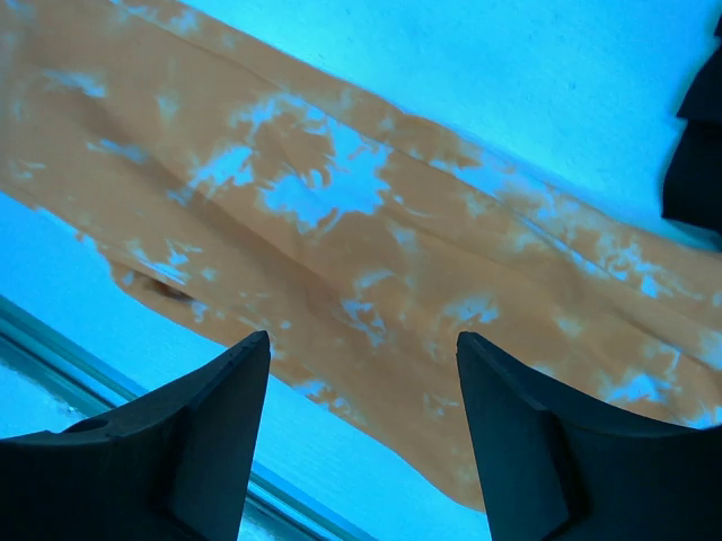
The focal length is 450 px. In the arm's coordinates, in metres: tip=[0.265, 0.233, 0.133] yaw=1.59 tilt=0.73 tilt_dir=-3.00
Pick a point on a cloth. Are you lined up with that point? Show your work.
Cloth: pixel (372, 259)
Spot straight below the gripper: (385, 285)
Gap right in the image ≈ -0.008 m
Gap up in the image ≈ 0.016 m
Image right, in the arm's axes = (cos(yaw), sin(yaw)) = (cos(1.59), sin(1.59)) = (-0.019, 1.000)
Image up, in the arm's axes = (-sin(yaw), cos(yaw)) = (-1.000, -0.019)
Move = gap right · image right + gap up · image up = -0.008 · (-0.019, 1.000) + 0.016 · (-1.000, -0.019) = (-0.016, -0.008) m
Goal = tip + move = (0.265, 0.233) + (-0.016, -0.008) = (0.249, 0.225) m
Length of the move = √((-0.016)² + (-0.008)²) = 0.018 m
Lined up (within 0.02 m)? 0.018 < 0.02, so yes
